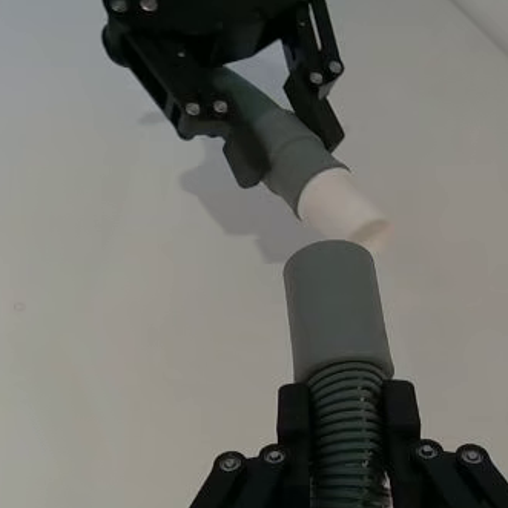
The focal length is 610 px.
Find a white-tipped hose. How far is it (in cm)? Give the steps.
Position in the image: (332, 206)
Edges: (307, 183), (387, 239)
Size in the image = sqrt((387 - 307)^2 + (239 - 183)^2) = 98 px
Physical size ≈ 3.3 cm
Depth = focal length * physical size / size in the image = 610 * 3.3 / 98 = 20.5 cm
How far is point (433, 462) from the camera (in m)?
0.145
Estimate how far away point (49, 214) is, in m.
0.346
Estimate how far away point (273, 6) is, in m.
0.215
